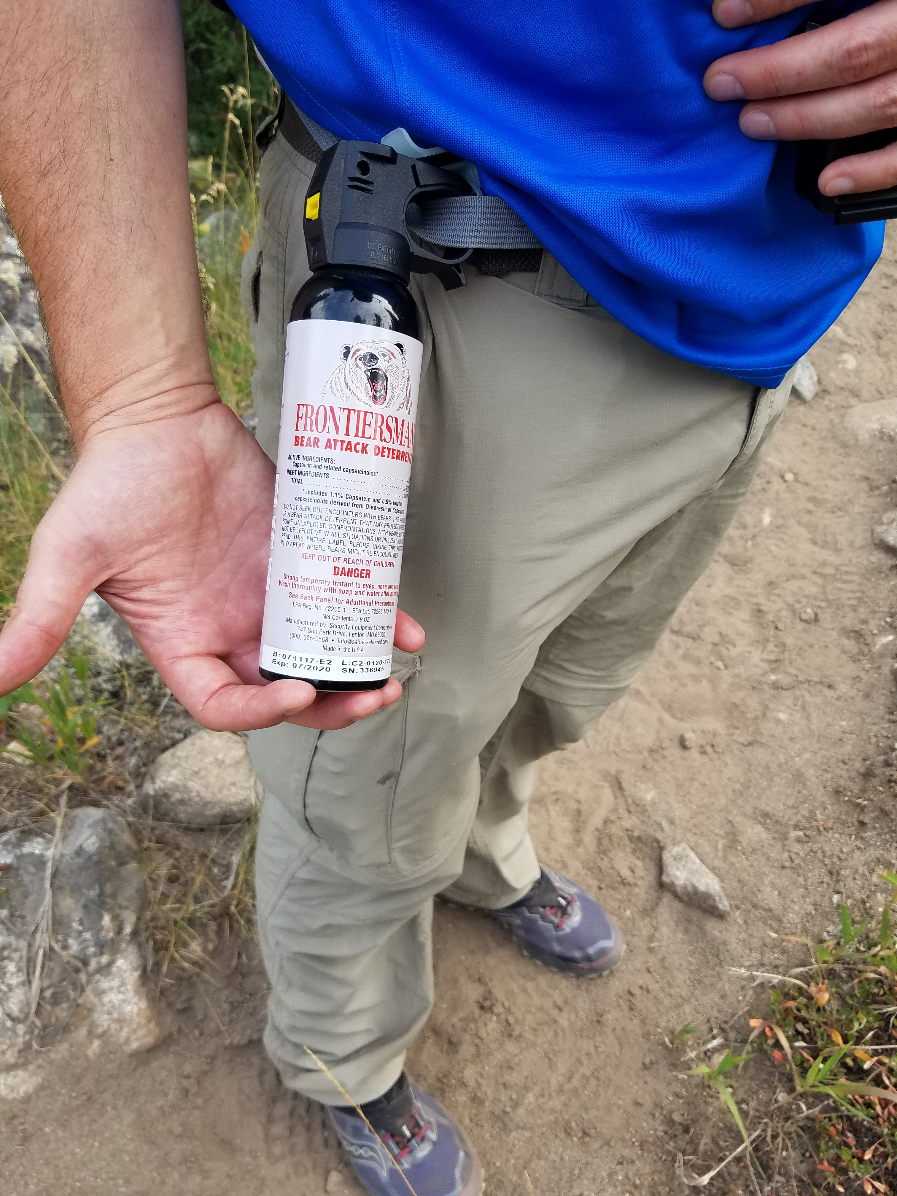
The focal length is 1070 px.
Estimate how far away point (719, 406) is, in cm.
95.1
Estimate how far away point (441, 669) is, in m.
0.973
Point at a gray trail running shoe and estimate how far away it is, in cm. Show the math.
Pixel: (564, 927)
Endpoints: (514, 902), (618, 959)
Size in pixels = sqrt((618 - 514)^2 + (959 - 902)^2) = 119 px
True size ≈ 17.5 cm
Distance from the camera = focal length * true size / size in pixels = 1070 * 17.5 / 119 = 157.4 cm
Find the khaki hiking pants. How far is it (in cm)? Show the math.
Pixel: (502, 622)
Endpoints: (323, 1096), (581, 292)
Size in pixels = sqrt((581 - 323)^2 + (1096 - 292)^2) = 844 px
True size ≈ 78.4 cm
Distance from the camera = focal length * true size / size in pixels = 1070 * 78.4 / 844 = 99.4 cm
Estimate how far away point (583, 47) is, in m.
0.792
